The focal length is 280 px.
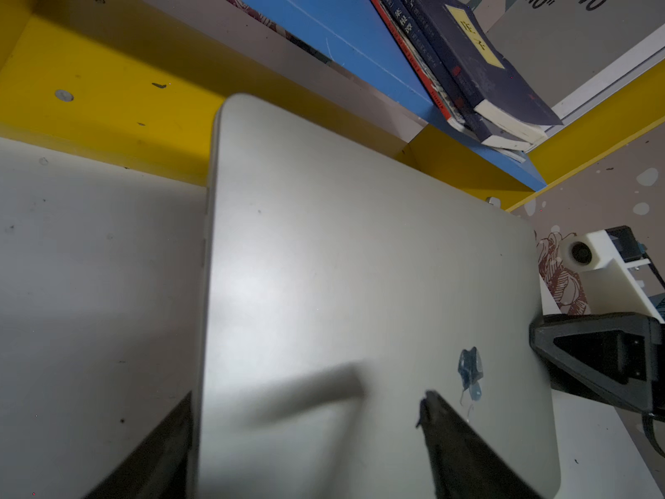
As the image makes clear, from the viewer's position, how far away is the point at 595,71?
0.938 feet

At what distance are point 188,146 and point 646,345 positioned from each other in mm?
383

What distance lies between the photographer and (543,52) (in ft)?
1.064

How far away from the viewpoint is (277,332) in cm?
9.2

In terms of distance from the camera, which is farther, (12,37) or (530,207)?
(530,207)

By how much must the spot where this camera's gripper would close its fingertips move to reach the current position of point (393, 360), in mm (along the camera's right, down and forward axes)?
(32, -3, 30)

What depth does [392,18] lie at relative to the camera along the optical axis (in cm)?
24.0

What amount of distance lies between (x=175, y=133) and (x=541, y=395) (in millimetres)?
356

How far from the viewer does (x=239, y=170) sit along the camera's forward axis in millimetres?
90

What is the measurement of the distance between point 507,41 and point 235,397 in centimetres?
46.9

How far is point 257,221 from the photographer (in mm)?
92

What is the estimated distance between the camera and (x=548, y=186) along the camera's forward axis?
0.355m

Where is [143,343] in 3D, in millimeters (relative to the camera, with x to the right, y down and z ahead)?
(-109, 51, 157)

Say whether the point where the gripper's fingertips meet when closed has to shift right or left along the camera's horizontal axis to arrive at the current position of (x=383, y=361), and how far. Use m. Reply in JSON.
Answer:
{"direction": "right", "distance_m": 0.027}

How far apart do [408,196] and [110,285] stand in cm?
17.7

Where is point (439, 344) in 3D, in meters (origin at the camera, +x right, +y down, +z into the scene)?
(0.055, 0.046, 0.150)

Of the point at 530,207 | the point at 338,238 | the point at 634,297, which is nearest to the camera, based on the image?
the point at 338,238

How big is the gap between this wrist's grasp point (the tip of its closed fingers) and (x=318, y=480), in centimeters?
2.5

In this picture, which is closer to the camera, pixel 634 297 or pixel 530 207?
pixel 634 297

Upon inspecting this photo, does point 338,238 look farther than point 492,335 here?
No

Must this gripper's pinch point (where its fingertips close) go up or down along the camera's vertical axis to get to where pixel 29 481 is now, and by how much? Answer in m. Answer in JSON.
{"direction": "down", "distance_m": 0.042}

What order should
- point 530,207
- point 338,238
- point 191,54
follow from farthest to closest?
point 530,207
point 191,54
point 338,238

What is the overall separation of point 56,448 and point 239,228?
0.440 feet

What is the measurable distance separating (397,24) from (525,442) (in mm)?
317

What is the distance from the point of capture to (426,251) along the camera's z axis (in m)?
0.152

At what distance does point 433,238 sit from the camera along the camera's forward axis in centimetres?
15.8

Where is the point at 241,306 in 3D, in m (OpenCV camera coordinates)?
(-0.028, 0.016, 0.086)
